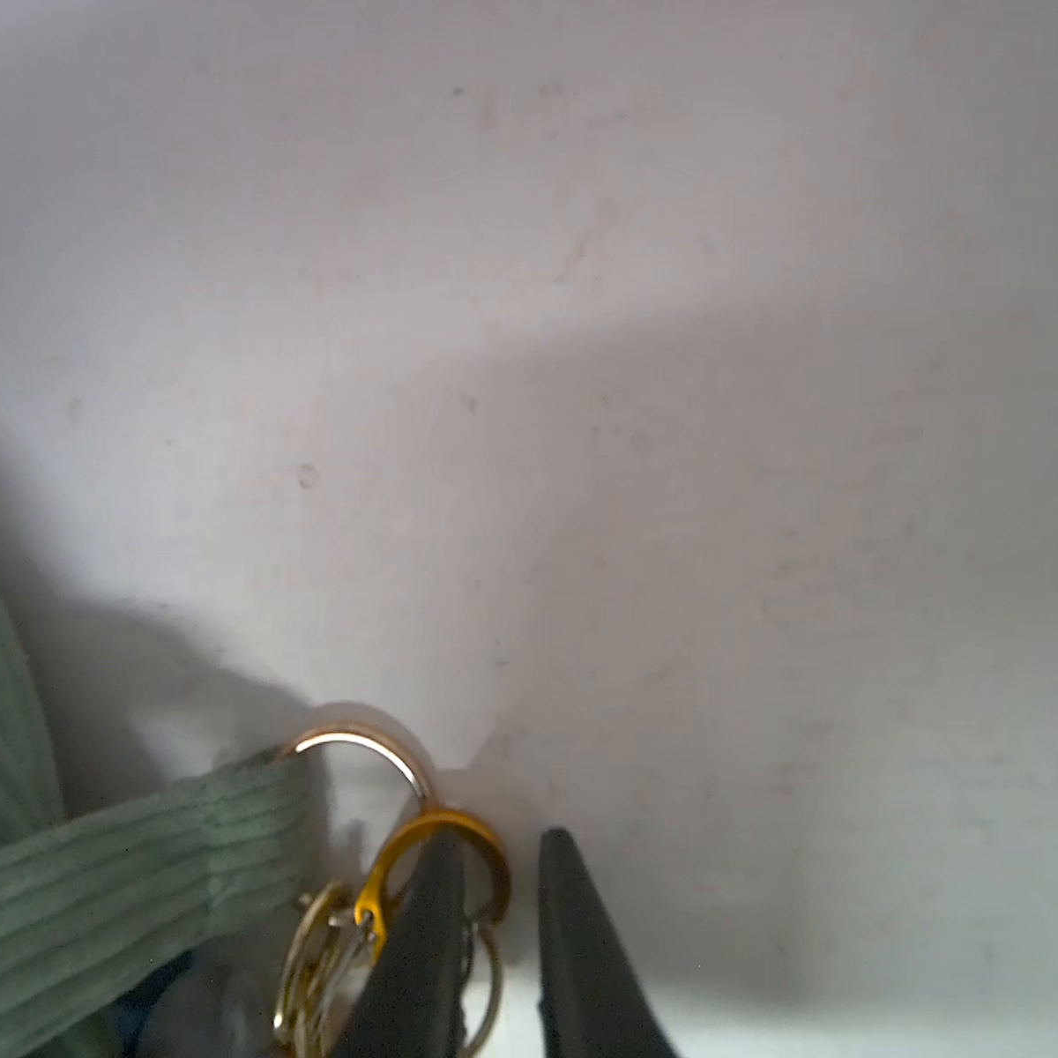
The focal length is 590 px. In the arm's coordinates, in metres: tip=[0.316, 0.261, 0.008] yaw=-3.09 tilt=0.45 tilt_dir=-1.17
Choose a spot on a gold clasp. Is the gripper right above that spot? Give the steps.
Gold clasp: pixel (497, 862)
Spot straight below the gripper: (500, 862)
Offset right in the image ≈ 0.000 m
Offset up in the image ≈ 0.003 m
Image right, in the arm's axes = (cos(yaw), sin(yaw)) = (cos(-3.09), sin(-3.09)) = (-0.999, -0.052)
Image up, in the arm's axes = (-sin(yaw), cos(yaw)) = (0.052, -0.999)
Move = offset right · image right + offset up · image up = 0.000 · (-0.999, -0.052) + 0.003 · (0.052, -0.999) = (0.000, -0.003) m
Target = tip + move = (0.316, 0.261) + (0.000, -0.003) = (0.316, 0.258) m
Length of the move = √(0.000² + (-0.003)²) = 0.003 m
Lined up (within 0.02 m)? 0.003 < 0.02, so yes
